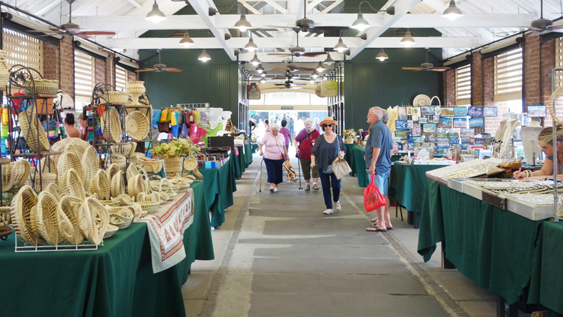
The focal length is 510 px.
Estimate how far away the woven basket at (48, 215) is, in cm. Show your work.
Edges: (43, 190), (52, 245)
Real size ≈ 23.7 cm
Size in pixels = √((52 - 43)² + (245 - 190)²) = 56 px
Distance = focal length · real size / size in pixels = 510 · 23.7 / 56 = 215.8 cm
